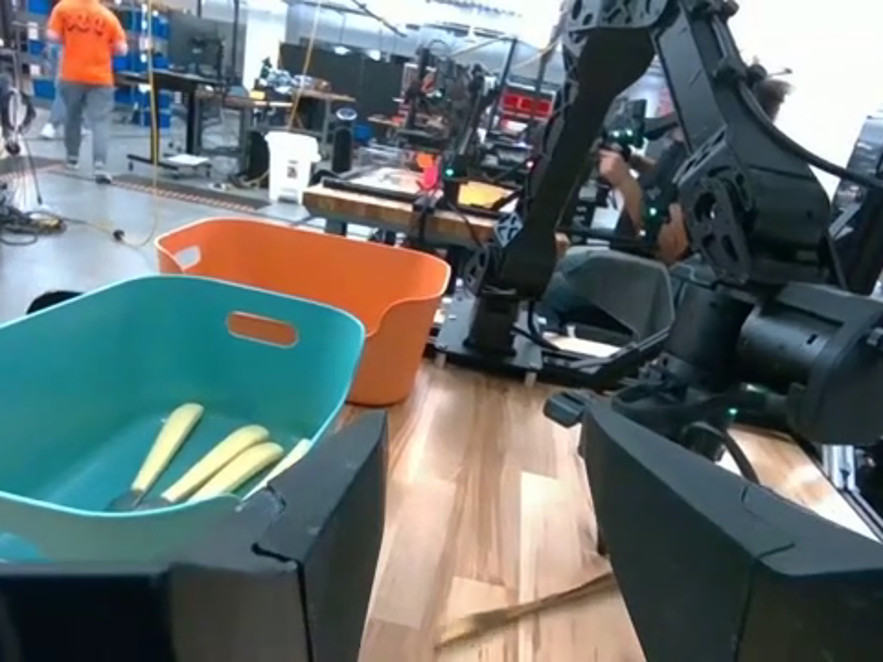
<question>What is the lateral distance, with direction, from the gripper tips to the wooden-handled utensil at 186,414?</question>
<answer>Left by 0.213 m.</answer>
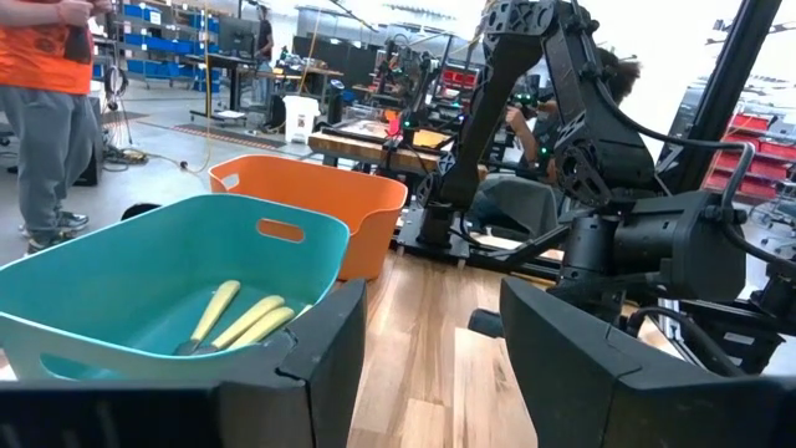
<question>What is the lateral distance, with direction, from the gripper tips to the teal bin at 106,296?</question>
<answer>Left by 0.268 m.</answer>
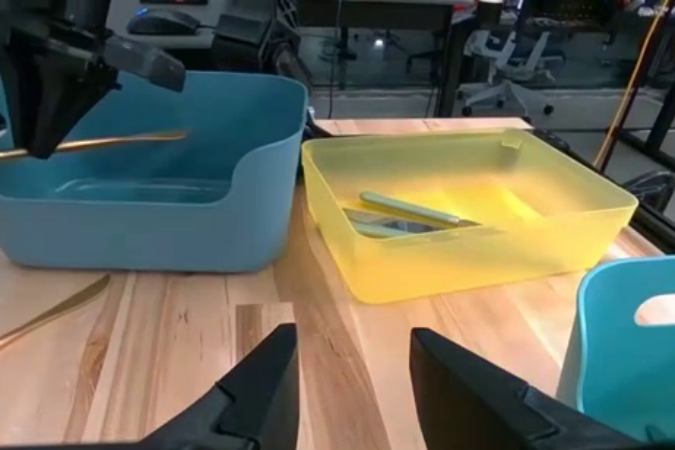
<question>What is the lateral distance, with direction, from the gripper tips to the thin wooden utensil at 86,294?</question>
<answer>Left by 0.197 m.</answer>
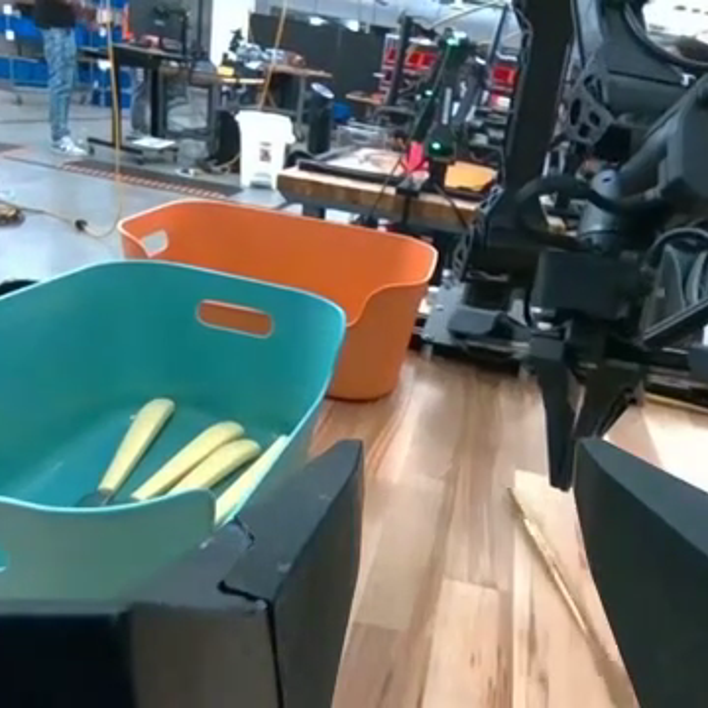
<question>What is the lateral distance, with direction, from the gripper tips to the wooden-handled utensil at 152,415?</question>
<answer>Left by 0.207 m.</answer>
